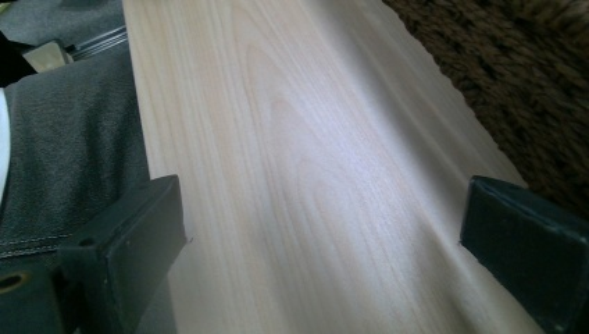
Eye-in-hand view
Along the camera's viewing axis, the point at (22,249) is 20.9cm out.
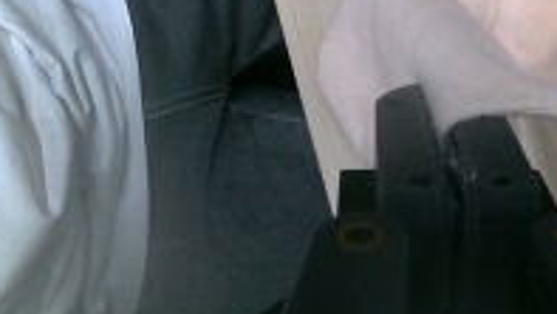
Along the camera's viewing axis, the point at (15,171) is 39.3cm out.
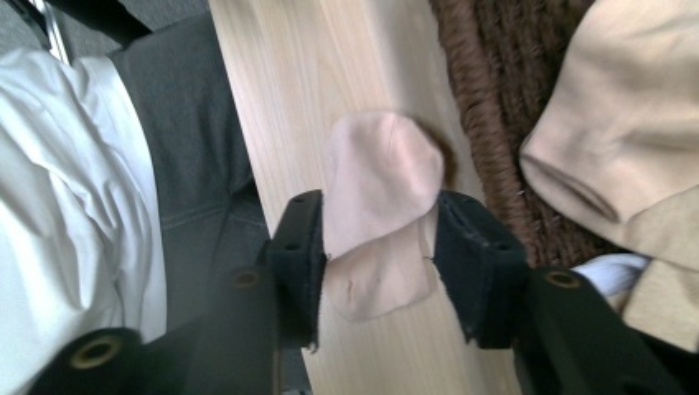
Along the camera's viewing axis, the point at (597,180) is 18.7cm out.
